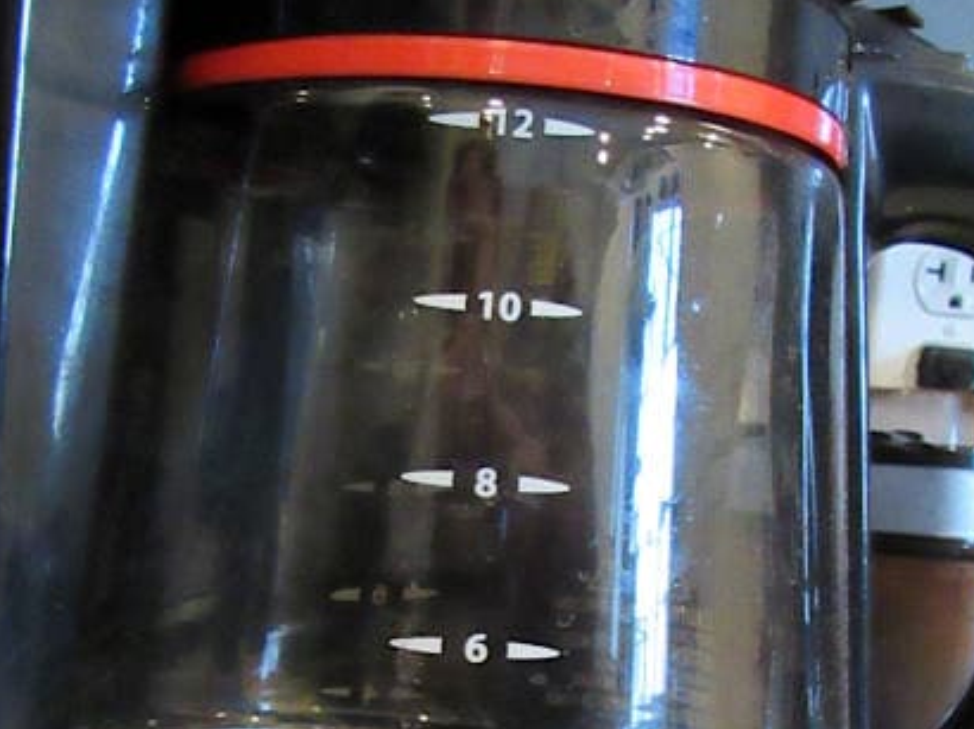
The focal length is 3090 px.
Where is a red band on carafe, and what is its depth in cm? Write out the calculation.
Location: (530, 72)
Edge pixels: (193, 53), (839, 119)
Apparent span = √((839 - 193)² + (119 - 53)²) = 649 px
True span ≈ 11.8 cm
Depth = focal length × true span / apparent span = 3090 × 11.8 / 649 = 56.2 cm
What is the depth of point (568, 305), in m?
0.58
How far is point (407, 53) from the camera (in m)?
0.56
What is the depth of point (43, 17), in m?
0.53
